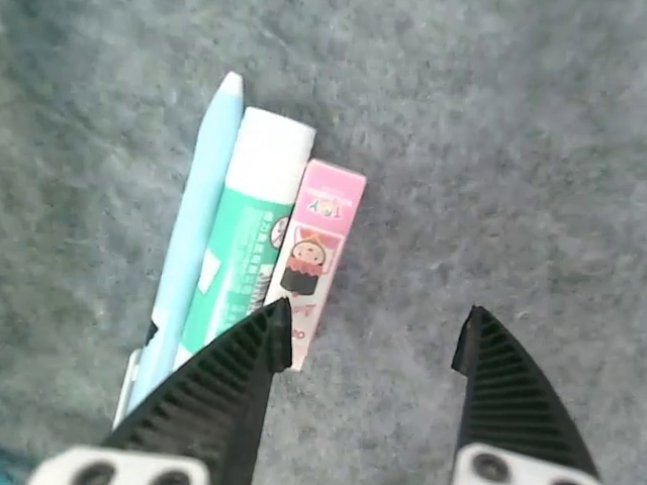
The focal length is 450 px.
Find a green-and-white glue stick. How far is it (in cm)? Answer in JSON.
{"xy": [248, 243], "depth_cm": 12.9}
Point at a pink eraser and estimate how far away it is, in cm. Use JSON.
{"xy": [318, 249], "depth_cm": 13.2}
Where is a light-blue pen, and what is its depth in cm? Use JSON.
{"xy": [192, 231], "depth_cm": 13.7}
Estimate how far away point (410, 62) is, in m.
0.136
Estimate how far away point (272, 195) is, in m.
0.128
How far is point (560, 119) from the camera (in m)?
0.141
